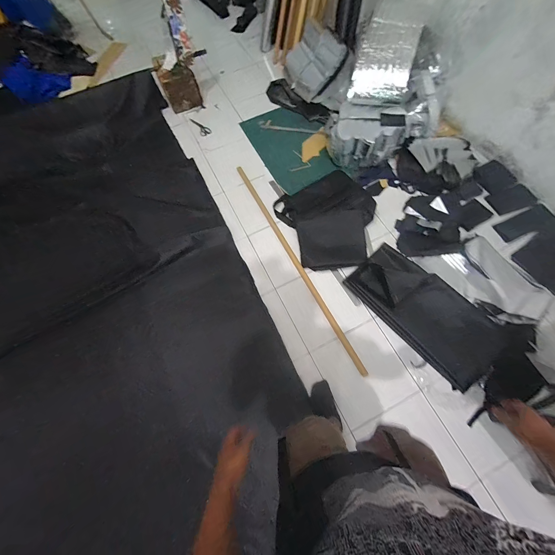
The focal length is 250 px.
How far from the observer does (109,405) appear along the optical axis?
1.50 m

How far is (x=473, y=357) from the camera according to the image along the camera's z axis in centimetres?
122.3

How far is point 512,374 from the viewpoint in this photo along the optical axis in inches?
46.56

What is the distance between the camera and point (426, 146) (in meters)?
1.61

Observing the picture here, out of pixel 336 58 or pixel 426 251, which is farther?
pixel 336 58

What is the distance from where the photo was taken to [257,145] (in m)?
1.83

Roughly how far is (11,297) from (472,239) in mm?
2764

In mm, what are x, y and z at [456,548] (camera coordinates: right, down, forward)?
(142, 215, 196)

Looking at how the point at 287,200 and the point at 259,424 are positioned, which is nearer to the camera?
the point at 259,424

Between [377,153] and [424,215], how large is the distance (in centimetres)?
49.9

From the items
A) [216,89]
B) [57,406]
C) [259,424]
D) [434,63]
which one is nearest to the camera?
[259,424]

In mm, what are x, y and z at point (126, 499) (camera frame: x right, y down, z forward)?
(-823, 1213, 1352)

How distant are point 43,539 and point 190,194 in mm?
1894

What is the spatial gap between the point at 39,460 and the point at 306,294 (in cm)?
159.5

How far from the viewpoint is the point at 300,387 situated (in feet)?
4.04

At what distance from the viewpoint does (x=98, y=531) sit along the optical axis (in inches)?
48.85

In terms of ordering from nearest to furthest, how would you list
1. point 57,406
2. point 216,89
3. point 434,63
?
1. point 57,406
2. point 434,63
3. point 216,89

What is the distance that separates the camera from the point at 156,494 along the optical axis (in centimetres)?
142.0

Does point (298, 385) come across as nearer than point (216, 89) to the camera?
Yes

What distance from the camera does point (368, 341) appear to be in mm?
1299

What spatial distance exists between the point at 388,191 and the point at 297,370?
125.6 centimetres

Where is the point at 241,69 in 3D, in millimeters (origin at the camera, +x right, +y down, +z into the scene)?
(-314, -1842, 2187)

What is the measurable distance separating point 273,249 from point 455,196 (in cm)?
119.7
